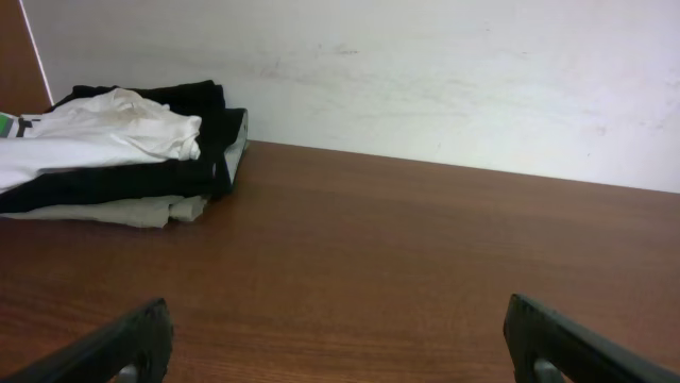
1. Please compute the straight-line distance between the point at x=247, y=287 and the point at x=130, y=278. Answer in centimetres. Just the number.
10.8
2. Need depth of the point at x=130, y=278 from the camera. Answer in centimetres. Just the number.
31.7
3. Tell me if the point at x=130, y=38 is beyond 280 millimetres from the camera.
Yes
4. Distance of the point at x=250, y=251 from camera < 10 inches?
No
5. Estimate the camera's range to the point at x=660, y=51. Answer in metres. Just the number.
0.523
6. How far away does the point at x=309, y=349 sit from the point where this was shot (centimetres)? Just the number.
27.3
